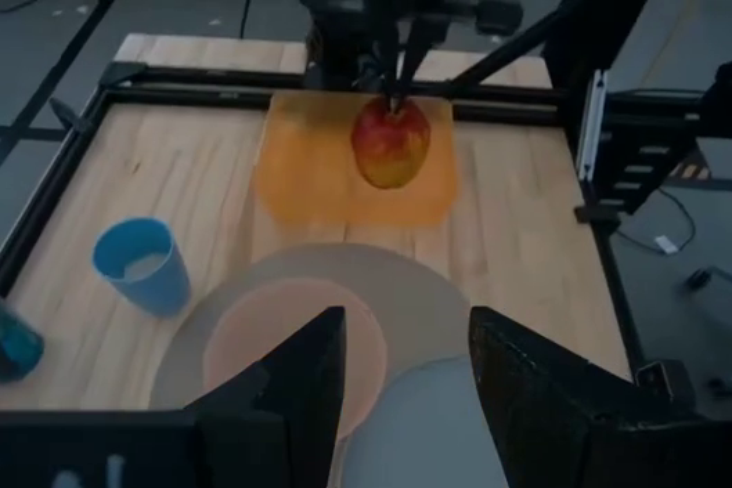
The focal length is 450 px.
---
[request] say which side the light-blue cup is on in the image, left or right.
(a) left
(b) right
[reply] a
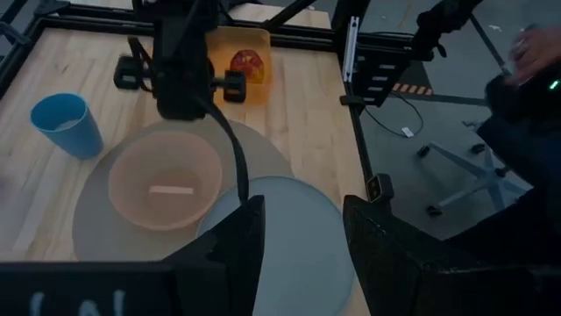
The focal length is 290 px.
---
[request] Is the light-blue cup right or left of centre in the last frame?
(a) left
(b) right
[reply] a
